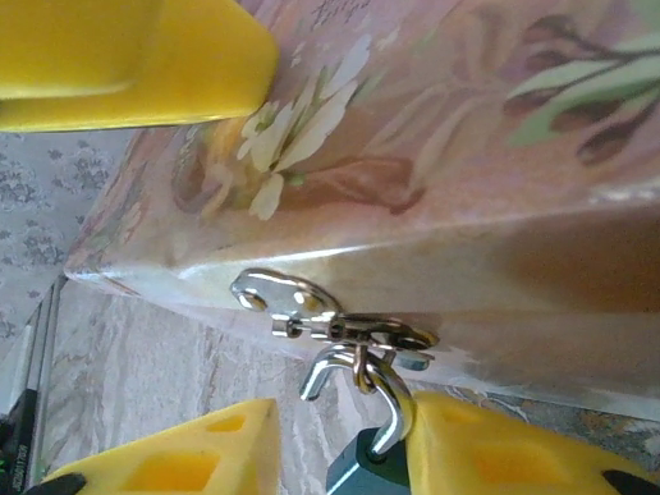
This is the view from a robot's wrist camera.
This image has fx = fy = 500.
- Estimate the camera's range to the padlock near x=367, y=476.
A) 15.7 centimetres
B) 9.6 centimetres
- B
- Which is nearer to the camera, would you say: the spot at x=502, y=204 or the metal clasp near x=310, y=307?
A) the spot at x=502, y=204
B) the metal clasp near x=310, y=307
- A
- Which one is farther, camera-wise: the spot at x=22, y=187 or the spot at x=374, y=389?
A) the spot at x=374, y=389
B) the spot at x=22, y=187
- B
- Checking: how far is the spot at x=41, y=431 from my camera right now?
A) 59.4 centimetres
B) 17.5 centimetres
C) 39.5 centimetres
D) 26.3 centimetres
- C
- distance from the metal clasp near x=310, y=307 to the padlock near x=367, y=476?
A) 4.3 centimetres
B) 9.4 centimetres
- A
